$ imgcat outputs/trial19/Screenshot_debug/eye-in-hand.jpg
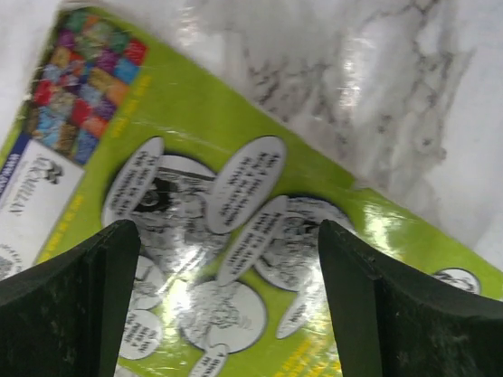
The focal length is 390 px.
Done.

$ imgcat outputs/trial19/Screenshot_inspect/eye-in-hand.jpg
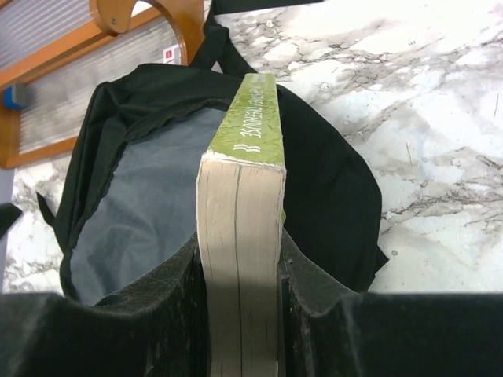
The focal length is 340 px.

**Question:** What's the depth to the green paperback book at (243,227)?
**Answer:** 3.7 inches

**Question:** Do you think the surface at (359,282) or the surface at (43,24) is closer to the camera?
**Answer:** The surface at (359,282)

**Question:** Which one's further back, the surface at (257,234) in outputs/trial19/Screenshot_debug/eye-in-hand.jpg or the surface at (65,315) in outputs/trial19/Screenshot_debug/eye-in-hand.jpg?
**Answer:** The surface at (257,234) in outputs/trial19/Screenshot_debug/eye-in-hand.jpg

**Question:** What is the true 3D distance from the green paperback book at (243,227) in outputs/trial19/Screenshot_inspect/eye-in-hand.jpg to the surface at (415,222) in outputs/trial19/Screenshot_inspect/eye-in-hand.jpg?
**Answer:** 11.1 inches

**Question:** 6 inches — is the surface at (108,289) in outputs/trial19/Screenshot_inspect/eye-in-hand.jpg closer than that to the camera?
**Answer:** No

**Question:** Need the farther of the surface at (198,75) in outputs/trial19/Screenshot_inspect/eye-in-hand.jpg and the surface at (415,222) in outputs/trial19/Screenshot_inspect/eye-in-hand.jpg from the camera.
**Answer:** The surface at (198,75) in outputs/trial19/Screenshot_inspect/eye-in-hand.jpg

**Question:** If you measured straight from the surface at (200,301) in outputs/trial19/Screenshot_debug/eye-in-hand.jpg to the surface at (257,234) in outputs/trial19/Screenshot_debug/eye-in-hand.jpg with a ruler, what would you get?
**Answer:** 1.5 inches

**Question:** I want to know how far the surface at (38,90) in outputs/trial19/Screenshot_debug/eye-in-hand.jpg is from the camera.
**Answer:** 5.4 inches

